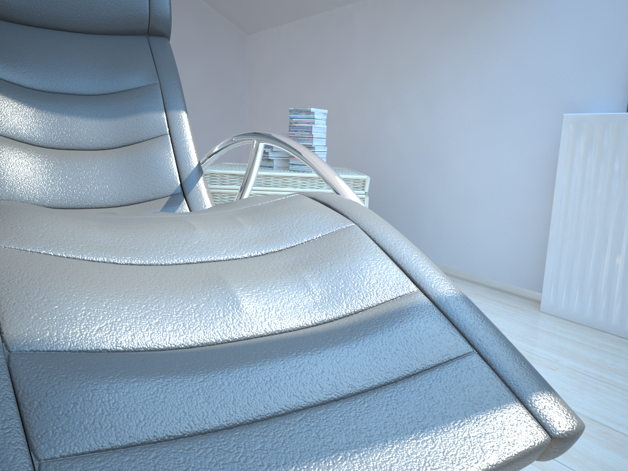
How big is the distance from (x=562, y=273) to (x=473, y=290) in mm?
465

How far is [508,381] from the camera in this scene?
0.65 m

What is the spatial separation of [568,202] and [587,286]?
0.33 metres

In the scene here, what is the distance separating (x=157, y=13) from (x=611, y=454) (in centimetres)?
181

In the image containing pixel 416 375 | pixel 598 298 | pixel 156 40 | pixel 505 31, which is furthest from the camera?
pixel 505 31

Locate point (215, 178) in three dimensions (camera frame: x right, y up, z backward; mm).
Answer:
(-427, 246, -2359)

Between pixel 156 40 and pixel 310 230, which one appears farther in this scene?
pixel 156 40

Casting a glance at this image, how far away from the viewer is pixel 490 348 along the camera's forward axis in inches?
27.1

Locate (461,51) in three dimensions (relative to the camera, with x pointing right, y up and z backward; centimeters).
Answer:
(72, 91, -267)

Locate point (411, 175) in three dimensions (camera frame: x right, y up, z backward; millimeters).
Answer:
(542, 334, -3011)

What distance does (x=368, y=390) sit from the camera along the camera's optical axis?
1.98 ft

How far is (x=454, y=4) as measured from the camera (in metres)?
2.69

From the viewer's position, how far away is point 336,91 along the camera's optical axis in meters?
3.56

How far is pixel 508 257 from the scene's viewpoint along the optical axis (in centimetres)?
251

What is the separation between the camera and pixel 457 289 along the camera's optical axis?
792 millimetres

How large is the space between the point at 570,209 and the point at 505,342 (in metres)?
1.60

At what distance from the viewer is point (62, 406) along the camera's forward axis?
0.46 m

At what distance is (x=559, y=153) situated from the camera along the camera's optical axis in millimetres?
2132

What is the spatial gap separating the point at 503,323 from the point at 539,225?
1.79 feet

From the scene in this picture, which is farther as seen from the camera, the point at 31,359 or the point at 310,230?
the point at 310,230

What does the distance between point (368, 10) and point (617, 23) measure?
1547mm

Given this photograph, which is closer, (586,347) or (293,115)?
(586,347)

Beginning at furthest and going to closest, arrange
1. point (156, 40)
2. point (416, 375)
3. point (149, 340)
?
point (156, 40) → point (416, 375) → point (149, 340)
